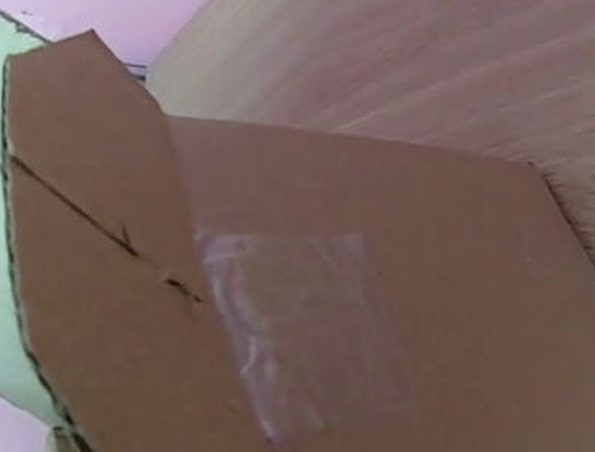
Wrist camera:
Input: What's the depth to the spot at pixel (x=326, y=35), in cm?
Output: 41.3 cm
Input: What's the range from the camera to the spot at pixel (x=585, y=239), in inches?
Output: 9.4 in
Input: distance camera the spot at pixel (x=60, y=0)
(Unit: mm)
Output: 600 mm
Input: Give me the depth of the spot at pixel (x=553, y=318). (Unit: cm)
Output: 19.1 cm
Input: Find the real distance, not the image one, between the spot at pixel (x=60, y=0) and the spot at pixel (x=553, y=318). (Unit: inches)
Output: 23.4 in
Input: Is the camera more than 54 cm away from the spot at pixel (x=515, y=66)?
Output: no
